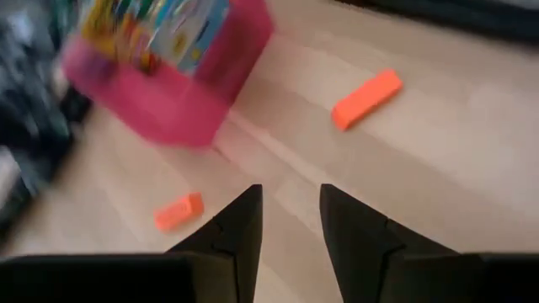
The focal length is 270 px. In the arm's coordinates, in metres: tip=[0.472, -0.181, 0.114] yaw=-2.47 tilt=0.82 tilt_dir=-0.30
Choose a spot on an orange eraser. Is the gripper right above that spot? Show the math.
Orange eraser: pixel (382, 87)
Spot straight below the gripper: (362, 212)
Error right in the image ≈ 0.026 m
Error up in the image ≈ 0.094 m
Image right, in the arm's axes = (cos(yaw), sin(yaw)) = (cos(-2.47), sin(-2.47)) = (-0.783, -0.622)
Image up, in the arm's axes = (-sin(yaw), cos(yaw)) = (0.622, -0.783)
Move = error right × image right + error up × image up = 0.026 × (-0.783, -0.622) + 0.094 × (0.622, -0.783) = (0.038, -0.090) m
New position = tip + move = (0.472, -0.181) + (0.038, -0.090) = (0.510, -0.271) m
Length of the move = √(0.038² + (-0.090)²) = 0.098 m
Lined up (within 0.02 m)? 0.098 ≥ 0.02, so no
